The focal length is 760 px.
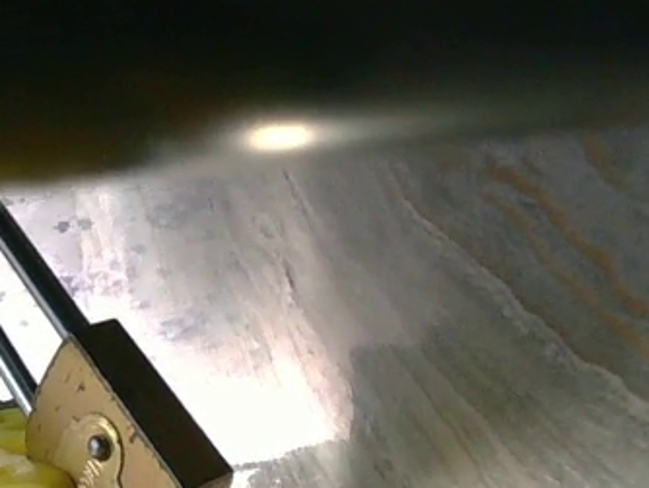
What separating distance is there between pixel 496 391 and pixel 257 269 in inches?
3.25

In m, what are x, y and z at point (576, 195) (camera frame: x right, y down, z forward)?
(0.021, -0.004, 0.068)

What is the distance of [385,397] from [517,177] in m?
0.043

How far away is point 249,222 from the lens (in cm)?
15.9

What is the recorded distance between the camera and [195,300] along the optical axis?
8.73 inches

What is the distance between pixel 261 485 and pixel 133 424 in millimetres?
101

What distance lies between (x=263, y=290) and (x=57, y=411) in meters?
0.069

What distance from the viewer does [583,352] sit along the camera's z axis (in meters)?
0.068

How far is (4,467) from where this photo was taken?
9.9 cm

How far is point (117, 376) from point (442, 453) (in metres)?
0.041

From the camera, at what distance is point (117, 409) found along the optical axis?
83 millimetres

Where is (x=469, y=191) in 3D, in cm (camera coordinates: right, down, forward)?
(1.5, -0.5, 8.2)

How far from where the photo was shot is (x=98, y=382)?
8.5 cm

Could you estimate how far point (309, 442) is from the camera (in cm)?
14.0

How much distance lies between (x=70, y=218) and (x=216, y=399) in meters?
0.502

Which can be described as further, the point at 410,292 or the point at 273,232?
the point at 273,232

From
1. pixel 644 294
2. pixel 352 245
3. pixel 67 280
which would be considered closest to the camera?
pixel 644 294

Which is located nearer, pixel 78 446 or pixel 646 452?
pixel 646 452

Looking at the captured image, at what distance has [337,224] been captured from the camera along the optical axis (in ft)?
0.379

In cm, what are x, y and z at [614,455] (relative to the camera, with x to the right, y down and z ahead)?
(2.4, 1.8, 6.6)

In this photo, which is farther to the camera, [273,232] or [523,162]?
[273,232]

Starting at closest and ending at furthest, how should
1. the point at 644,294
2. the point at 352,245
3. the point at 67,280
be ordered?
the point at 644,294
the point at 352,245
the point at 67,280

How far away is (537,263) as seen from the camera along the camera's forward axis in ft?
0.239
